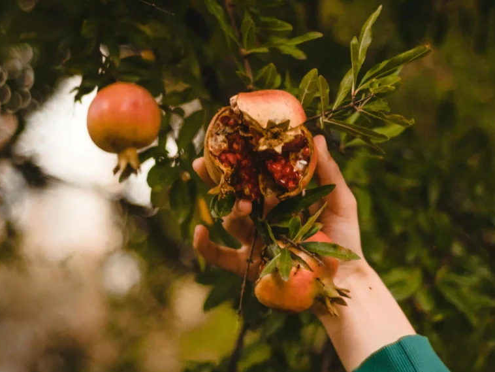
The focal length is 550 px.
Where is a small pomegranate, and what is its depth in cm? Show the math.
Location: (260, 146)
Edge pixels: (211, 190), (304, 112)
Apparent size = sqrt((304 - 211)**2 + (190 - 112)**2) = 121 px
Physical size ~ 9.0 cm
Distance from the camera = focal length * physical size / apparent size = 550 * 9.0 / 121 = 40.9 cm
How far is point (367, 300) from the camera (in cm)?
51.6
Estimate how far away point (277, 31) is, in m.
0.485
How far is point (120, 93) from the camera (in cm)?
46.9
